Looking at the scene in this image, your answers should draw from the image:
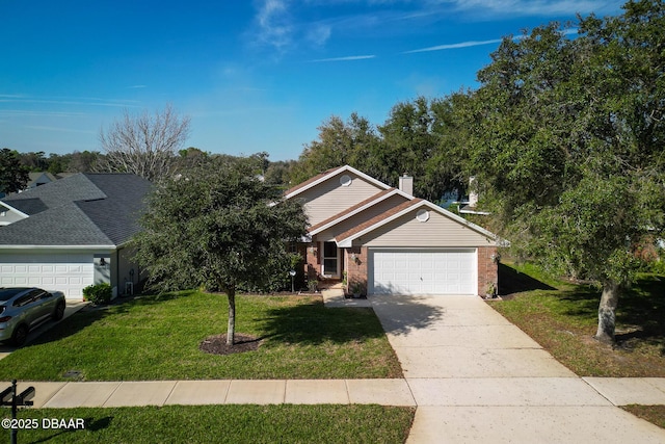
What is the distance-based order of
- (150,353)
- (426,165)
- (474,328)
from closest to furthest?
1. (150,353)
2. (474,328)
3. (426,165)

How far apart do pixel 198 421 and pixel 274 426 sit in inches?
54.8

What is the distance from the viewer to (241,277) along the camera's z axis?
11.0m

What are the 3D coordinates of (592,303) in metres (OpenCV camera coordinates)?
(9.57, 2.98, 16.30)

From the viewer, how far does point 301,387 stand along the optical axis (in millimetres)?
9492

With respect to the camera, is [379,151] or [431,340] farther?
[379,151]

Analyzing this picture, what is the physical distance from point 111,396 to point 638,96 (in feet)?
42.4

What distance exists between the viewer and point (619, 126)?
34.6 feet

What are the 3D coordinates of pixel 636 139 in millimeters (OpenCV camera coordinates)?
(7097, -1917, 10352)

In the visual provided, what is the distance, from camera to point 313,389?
30.9 ft

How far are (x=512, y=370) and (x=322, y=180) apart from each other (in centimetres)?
1286

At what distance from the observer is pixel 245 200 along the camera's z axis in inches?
430

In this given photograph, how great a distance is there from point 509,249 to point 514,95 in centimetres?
436

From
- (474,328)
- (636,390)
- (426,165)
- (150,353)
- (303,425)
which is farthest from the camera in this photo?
(426,165)

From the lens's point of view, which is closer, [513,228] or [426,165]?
[513,228]

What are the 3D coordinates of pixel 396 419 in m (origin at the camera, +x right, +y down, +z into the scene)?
(1.18, 3.63, 8.16)

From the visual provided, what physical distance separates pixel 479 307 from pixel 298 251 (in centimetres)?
787

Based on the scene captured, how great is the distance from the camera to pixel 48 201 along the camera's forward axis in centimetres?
2289

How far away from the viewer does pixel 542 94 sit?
36.7 ft

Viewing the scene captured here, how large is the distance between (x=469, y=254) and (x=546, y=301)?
325 centimetres

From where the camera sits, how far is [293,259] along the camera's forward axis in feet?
58.9

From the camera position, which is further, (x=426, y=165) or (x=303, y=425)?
(x=426, y=165)

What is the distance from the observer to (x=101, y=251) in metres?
16.5
